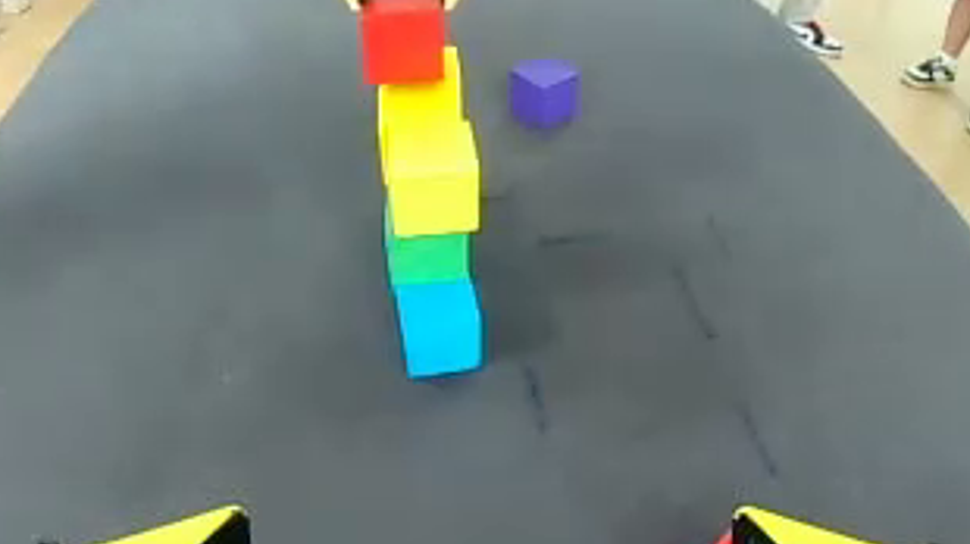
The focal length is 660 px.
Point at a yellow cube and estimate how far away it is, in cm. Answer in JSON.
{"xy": [436, 167], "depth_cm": 21.8}
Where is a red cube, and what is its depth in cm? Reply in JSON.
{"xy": [402, 20], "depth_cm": 23.0}
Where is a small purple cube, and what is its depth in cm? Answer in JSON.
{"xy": [539, 82], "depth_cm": 37.6}
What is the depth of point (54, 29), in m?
2.40
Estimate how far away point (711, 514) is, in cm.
22.5
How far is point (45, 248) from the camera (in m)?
0.32
